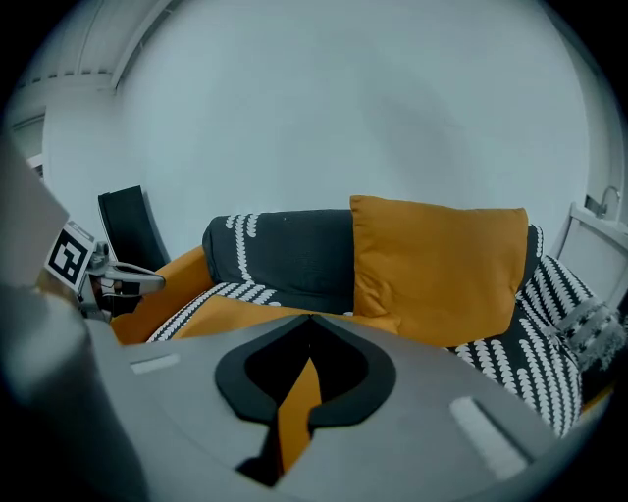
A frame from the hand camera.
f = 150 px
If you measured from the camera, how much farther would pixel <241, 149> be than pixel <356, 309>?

Pixel <241, 149> sits 13.2 centimetres further back.

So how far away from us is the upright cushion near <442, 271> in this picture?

I'd say 24.5 centimetres.

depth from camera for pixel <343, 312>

Close to 44.9 centimetres.

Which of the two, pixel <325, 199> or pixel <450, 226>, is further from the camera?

Pixel <325, 199> is further.

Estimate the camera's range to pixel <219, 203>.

Roughly 62.9 centimetres.

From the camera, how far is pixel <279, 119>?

Depth: 40.9 centimetres.

